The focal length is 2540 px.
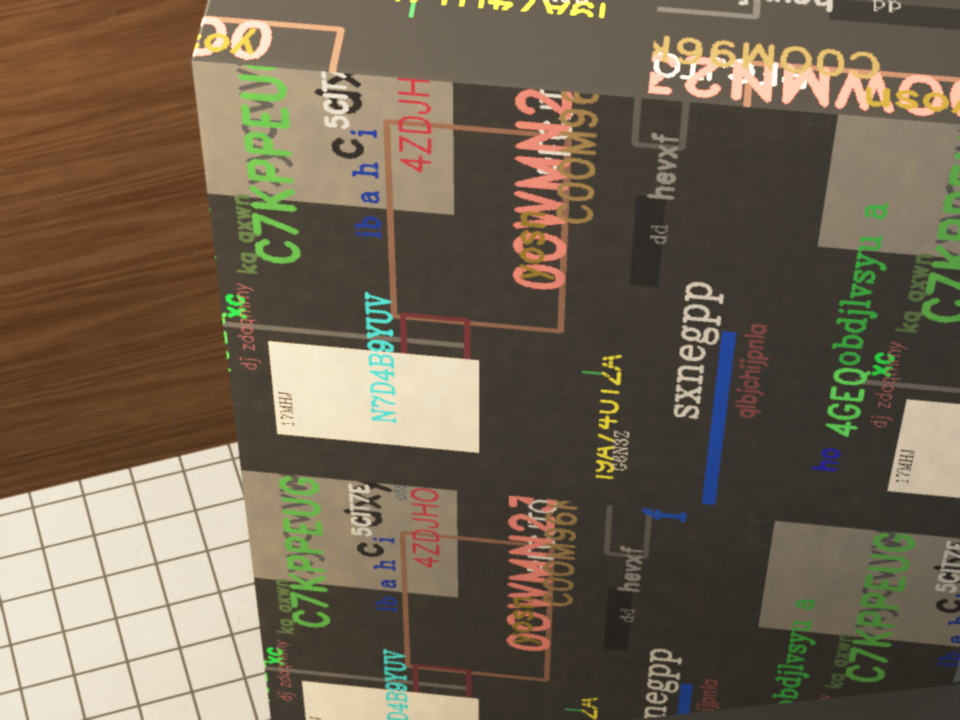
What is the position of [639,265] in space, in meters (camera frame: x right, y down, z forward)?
(0.038, -0.022, 0.600)

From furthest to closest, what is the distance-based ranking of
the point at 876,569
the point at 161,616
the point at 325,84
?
the point at 161,616, the point at 876,569, the point at 325,84

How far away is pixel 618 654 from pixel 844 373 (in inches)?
5.68

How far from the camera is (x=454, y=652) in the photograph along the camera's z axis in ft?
2.42

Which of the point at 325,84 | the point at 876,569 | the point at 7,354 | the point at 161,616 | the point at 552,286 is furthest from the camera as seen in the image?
the point at 7,354

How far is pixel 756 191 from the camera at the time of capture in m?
0.58

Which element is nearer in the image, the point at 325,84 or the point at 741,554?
the point at 325,84

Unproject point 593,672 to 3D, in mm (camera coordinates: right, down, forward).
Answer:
(33, 91, 739)

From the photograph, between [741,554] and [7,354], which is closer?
[741,554]

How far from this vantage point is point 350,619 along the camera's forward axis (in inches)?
28.82

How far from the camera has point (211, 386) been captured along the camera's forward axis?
107.4cm

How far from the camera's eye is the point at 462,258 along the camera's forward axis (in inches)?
23.82

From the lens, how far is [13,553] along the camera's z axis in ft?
2.81

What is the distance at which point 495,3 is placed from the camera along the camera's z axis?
57.5cm

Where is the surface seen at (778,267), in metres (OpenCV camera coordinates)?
(0.070, -0.022, 0.594)

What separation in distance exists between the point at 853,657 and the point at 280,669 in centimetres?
17.0

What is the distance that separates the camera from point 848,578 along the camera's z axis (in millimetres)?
688

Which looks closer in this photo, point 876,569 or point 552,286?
point 552,286

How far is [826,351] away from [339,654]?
202 millimetres

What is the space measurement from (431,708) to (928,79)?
0.29m

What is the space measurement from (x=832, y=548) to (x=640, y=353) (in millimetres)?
92

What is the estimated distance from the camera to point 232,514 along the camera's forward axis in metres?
0.87
